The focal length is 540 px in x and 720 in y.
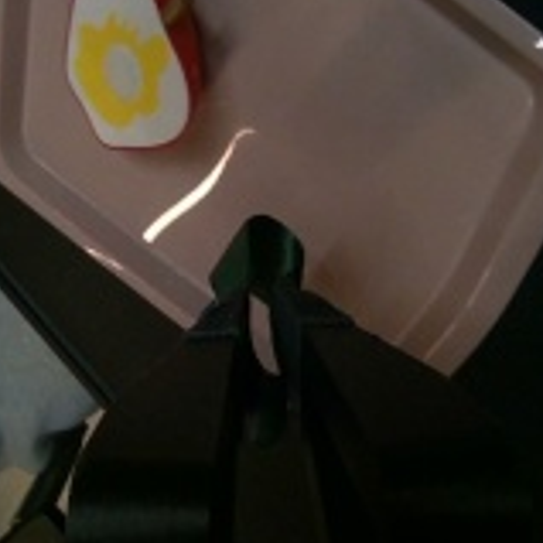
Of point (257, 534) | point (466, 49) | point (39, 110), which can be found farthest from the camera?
point (257, 534)

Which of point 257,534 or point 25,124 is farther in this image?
point 257,534

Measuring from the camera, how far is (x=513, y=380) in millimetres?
217

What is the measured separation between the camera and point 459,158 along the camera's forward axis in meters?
0.192

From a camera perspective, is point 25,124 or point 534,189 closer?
point 534,189

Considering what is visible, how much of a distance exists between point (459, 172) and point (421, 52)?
0.114ft

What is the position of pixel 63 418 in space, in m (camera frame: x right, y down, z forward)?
(-0.174, 0.092, 0.441)

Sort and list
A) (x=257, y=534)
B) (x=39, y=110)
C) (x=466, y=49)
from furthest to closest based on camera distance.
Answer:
(x=257, y=534) → (x=39, y=110) → (x=466, y=49)

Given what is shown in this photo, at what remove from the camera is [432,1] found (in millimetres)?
175

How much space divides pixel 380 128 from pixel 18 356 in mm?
336

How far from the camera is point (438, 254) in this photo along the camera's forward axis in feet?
0.677

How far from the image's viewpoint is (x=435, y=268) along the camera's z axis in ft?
0.685

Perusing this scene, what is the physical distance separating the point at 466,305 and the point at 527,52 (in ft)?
0.232

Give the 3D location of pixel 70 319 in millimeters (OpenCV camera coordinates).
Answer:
(-104, 19, 271)

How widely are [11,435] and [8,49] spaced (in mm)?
312

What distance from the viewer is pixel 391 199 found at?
0.203 metres

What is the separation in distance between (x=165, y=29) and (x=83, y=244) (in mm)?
95

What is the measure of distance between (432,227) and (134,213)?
0.409ft

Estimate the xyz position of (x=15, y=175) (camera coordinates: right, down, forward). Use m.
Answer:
(-0.115, -0.032, 0.232)

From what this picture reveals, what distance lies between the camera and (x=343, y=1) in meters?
0.183

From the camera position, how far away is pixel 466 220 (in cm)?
19.9

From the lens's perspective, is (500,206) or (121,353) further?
(121,353)

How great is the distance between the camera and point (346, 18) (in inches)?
7.25
